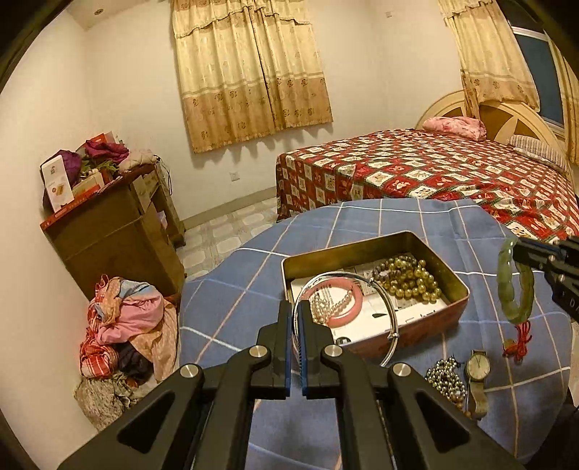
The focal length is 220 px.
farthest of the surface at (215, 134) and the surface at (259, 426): the surface at (215, 134)
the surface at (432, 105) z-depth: 174.3 cm
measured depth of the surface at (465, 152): 88.7 cm
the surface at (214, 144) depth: 183.4 cm
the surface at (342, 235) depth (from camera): 40.3 cm
